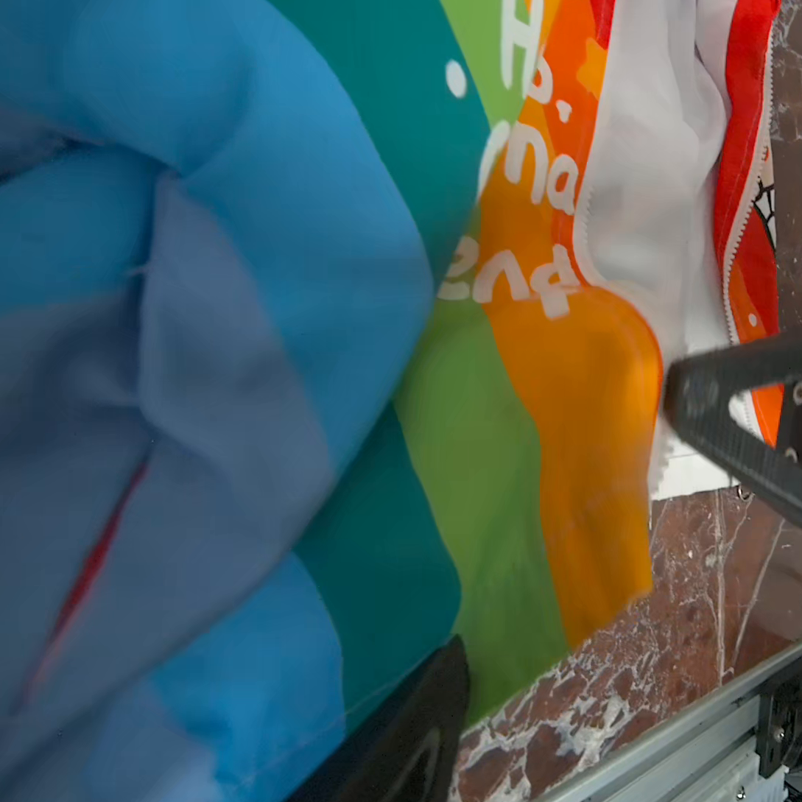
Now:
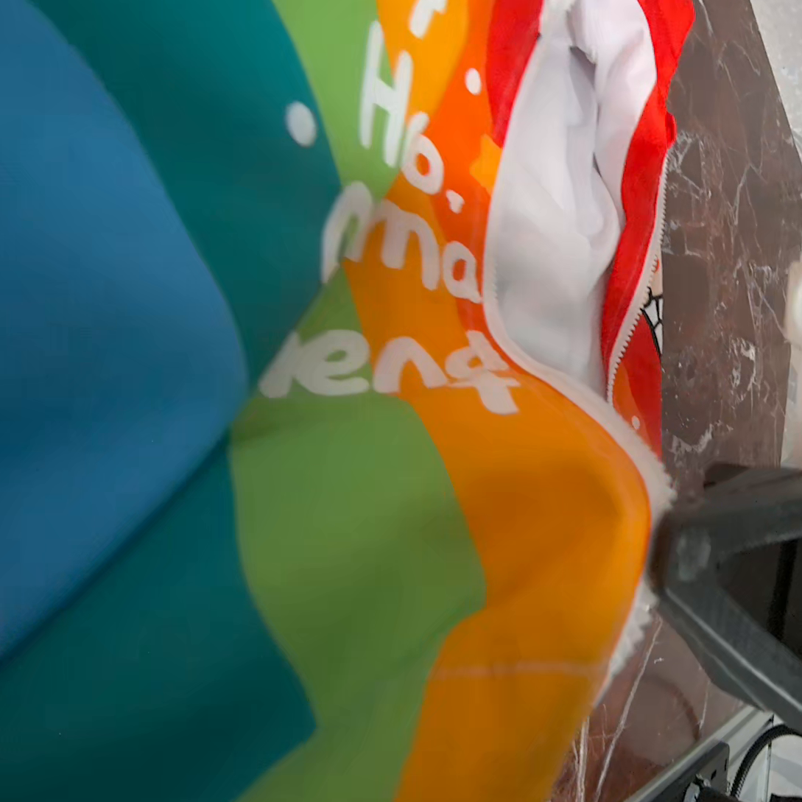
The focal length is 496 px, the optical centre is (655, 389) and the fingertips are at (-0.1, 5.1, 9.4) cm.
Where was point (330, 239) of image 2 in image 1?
[482, 175]
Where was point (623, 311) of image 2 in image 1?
[734, 205]
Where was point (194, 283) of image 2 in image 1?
[396, 222]
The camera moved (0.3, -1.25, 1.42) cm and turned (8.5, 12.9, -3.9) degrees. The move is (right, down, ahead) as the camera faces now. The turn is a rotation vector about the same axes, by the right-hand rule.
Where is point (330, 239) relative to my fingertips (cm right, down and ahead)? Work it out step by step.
Same point in image 1: (482, 175)
Lens distortion: small
Without the rotation = (482, 175) rotated by (-8.5, -12.9, 3.9) degrees = (372, 225)
Disparity in x = 372 - 330 = 42 px
Pixels from centre = 372 - 655 = -283 px
Depth = (focal length * move right - pixels from centre * move ahead) / disparity = (496 * 0.3 - (-283) * 1.42) / 42 = (148.8 - (-401.86)) / 42 = 550.66 / 42 = 13.1 cm
Right of the camera ~ -8.6 cm
Down from the camera ~ -3.7 cm
Offset = (right, down, depth) - fingertips = (-8.6, -3.7, 13.1) - (-0.1, 5.1, 9.4) = (-8.5, -8.8, 3.7) cm
Would closing now pinch that exact spot? no
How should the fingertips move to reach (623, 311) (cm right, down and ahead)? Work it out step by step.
Same point in image 1: (734, 205)
Lens distortion: small, but non-square pixels can throw off triangulation
Depth by eye ~ 29.6 cm
Right of the camera ~ -1.9 cm
Down from the camera ~ -4.4 cm
Offset = (right, down, depth) - fingertips = (-1.9, -4.4, 29.6) - (-0.1, 5.1, 9.4) = (-1.8, -9.5, 20.2) cm
Would closing now pinch that exact spot? no
